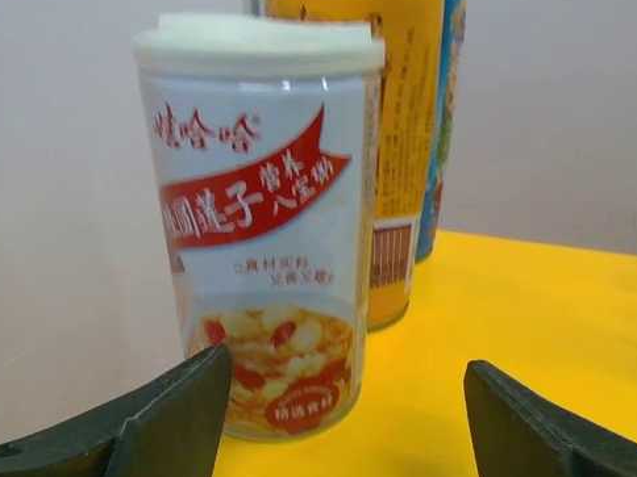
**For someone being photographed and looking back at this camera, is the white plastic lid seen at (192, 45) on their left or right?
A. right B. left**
A. right

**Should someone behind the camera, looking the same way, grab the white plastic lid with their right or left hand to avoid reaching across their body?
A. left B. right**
A. left

